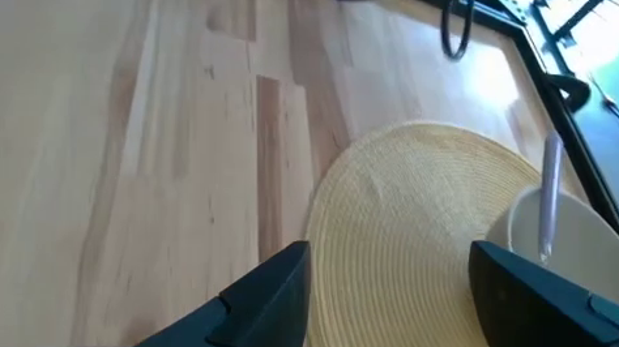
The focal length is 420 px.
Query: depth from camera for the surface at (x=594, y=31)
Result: 343.2 centimeters
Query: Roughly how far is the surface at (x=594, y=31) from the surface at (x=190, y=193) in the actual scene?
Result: 424.0 centimeters
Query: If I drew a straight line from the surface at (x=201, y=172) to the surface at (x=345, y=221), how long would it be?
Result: 10.9 centimeters
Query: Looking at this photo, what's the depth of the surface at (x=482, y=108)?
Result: 48.7 centimeters
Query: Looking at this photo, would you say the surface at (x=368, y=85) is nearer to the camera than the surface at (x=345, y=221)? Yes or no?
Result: no
